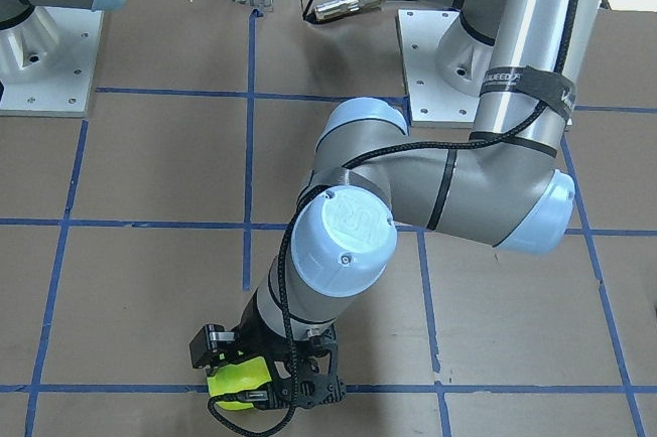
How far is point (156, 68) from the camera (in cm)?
110.5
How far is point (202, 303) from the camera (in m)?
0.91
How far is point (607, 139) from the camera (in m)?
1.09
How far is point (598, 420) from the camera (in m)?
0.85
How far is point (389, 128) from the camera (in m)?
0.61
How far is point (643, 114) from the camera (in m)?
1.10
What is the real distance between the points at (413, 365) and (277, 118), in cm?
44.4
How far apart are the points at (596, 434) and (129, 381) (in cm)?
56.5
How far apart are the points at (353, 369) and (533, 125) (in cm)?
39.9
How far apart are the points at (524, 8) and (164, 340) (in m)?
0.55
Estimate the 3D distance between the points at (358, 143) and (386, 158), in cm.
2.8
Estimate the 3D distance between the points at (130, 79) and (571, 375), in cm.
77.7
